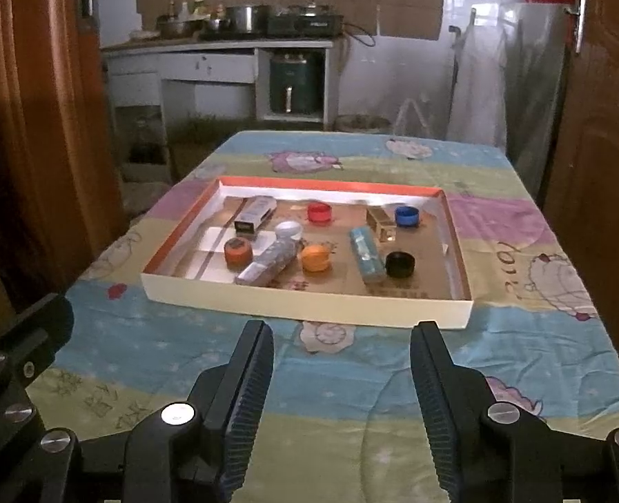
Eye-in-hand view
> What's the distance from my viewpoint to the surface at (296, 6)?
Approx. 1.690 m.
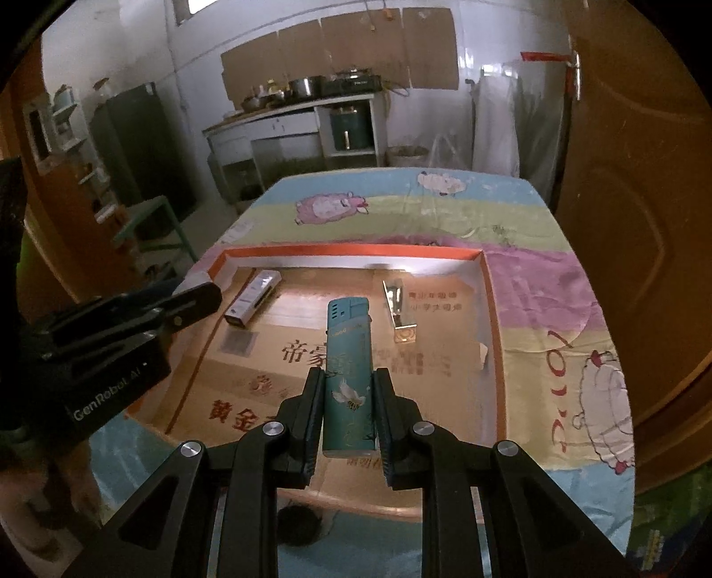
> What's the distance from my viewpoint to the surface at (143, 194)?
Approx. 1.770 m.
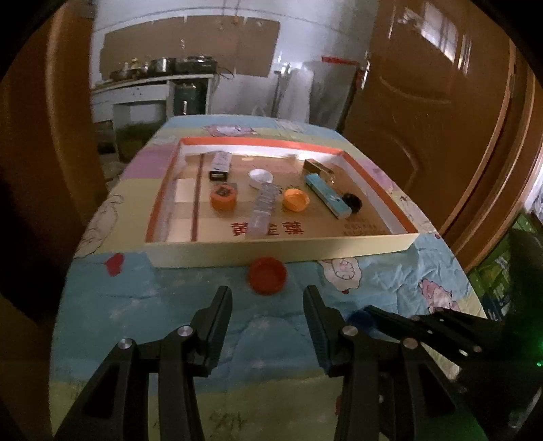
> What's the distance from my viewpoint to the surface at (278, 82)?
Approx. 1.660 m.
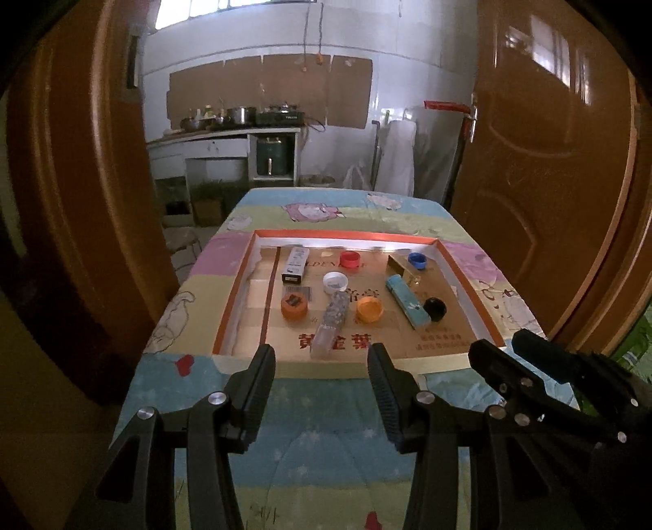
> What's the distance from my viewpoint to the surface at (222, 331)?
Approx. 0.226 m.
